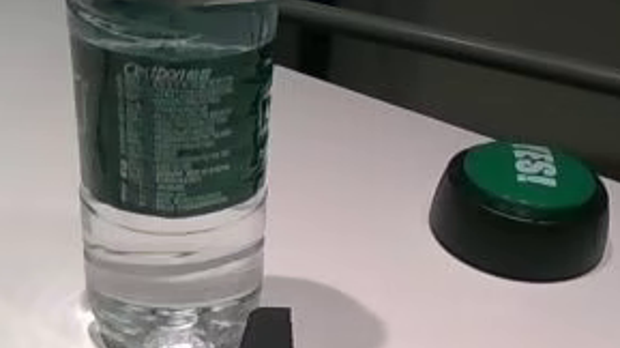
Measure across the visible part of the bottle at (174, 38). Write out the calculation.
True size ≈ 5.5 cm
Edge pixels: (71, 38), (271, 38)
Size in pixels = 271 - 71 = 200 px
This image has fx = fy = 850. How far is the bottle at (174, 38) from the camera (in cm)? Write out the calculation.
Distance = focal length × true size / size in pixels = 850 × 5.5 / 200 = 23.4 cm
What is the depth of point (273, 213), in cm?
39.6
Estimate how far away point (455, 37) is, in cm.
76.9
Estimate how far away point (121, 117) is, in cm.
23.9
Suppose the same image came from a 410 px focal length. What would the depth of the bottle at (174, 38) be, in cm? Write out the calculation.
Distance = focal length × true size / size in pixels = 410 × 5.5 / 200 = 11.3 cm
